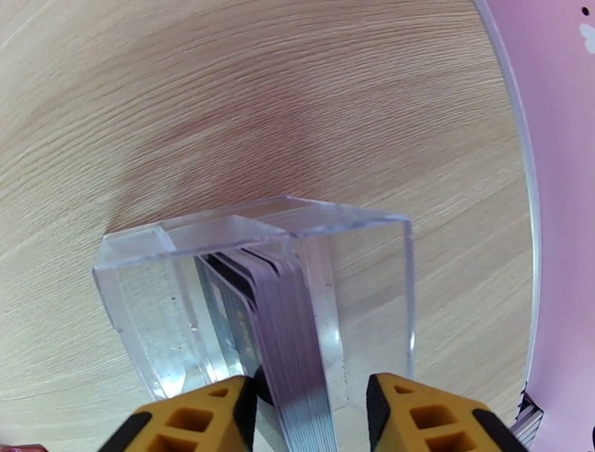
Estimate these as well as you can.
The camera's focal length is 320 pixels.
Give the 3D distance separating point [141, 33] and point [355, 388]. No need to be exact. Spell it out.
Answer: Nine inches.
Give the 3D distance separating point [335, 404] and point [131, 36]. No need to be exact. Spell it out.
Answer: Nine inches.
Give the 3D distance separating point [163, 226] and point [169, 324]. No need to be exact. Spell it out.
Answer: Two inches.
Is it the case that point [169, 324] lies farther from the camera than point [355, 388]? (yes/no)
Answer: No.
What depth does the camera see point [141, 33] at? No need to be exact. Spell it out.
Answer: Four inches.
